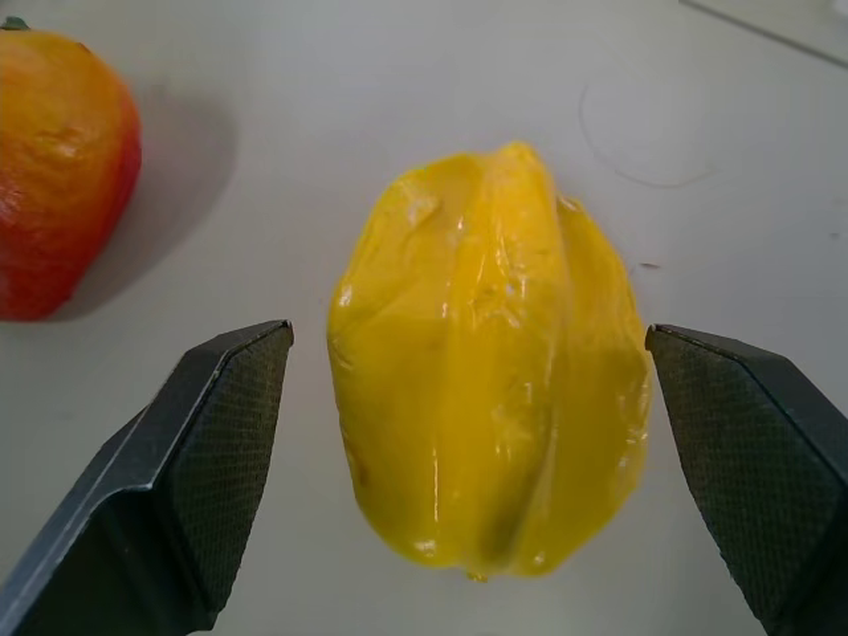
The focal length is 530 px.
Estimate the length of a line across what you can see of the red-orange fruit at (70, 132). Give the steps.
Physical size: about 6.6 cm
Opposite edges: (70, 40), (70, 296)
Size in pixels = 296 - 40 = 256 px
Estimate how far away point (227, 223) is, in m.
0.158
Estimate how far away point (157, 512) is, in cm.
5.7
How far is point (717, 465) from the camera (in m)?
0.078
